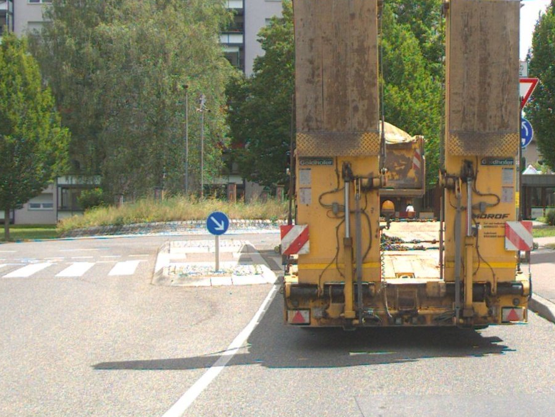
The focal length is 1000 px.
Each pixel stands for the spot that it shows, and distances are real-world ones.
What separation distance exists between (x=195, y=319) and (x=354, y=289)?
12.2ft

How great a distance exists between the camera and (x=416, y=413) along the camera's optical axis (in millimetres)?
7120

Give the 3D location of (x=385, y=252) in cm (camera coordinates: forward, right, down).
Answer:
(1201, 130, 51)

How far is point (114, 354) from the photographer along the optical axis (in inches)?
401

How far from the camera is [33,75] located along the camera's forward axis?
5618cm

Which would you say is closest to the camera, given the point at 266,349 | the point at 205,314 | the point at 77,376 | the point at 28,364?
the point at 77,376

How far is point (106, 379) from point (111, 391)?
64cm

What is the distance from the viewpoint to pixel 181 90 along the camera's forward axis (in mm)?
61914

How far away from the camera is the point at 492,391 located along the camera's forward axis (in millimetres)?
8005

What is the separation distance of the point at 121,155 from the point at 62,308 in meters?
47.9

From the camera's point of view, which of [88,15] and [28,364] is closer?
[28,364]

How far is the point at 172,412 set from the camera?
24.3 ft

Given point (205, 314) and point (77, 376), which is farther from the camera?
point (205, 314)

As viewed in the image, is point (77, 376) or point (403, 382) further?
point (77, 376)

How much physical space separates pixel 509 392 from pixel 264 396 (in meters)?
2.04

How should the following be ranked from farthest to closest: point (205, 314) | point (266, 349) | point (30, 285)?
point (30, 285) → point (205, 314) → point (266, 349)

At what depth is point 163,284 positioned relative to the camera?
697 inches

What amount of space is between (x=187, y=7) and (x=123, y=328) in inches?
2274

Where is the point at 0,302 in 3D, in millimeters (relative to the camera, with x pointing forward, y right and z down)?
(15388, -4087, 1332)

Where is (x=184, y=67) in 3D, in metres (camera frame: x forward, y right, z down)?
(62.92, -5.69, -8.29)

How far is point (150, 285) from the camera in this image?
59.2ft

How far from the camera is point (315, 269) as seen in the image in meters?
9.97

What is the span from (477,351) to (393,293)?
1.03 m
